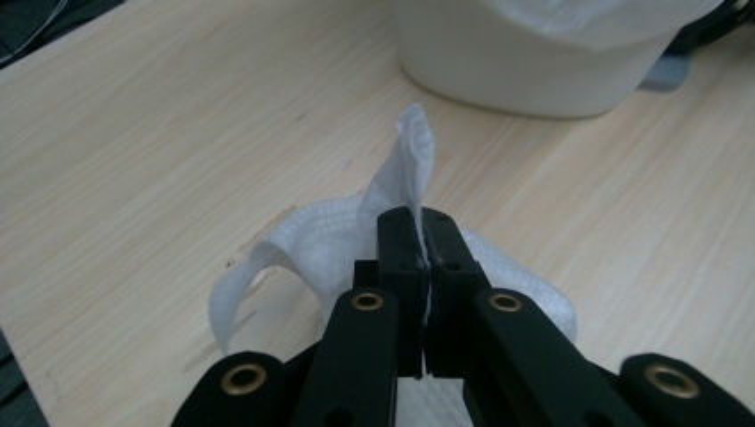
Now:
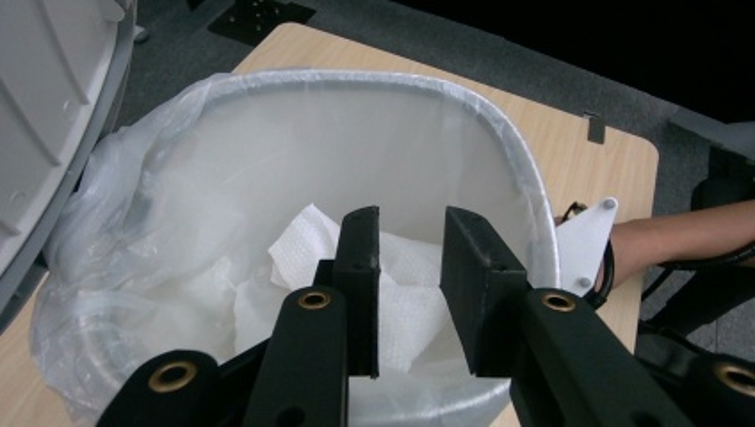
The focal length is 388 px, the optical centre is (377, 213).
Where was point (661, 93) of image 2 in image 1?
out of view
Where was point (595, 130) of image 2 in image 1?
out of view
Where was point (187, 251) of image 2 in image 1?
out of view
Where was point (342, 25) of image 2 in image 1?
out of view
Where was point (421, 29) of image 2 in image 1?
out of view
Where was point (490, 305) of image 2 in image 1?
on the gripper
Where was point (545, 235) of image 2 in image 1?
moved
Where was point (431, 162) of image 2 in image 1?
out of view
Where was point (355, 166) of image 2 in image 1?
out of view
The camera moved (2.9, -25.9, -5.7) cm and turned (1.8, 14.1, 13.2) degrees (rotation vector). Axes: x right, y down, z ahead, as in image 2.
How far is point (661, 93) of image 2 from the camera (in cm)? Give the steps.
Match in image 1: out of view, so can't triangulate
Depth by eye ≈ 121.3 cm
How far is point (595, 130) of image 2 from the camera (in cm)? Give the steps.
Match in image 1: out of view, so can't triangulate
Depth by eye ≈ 52.7 cm
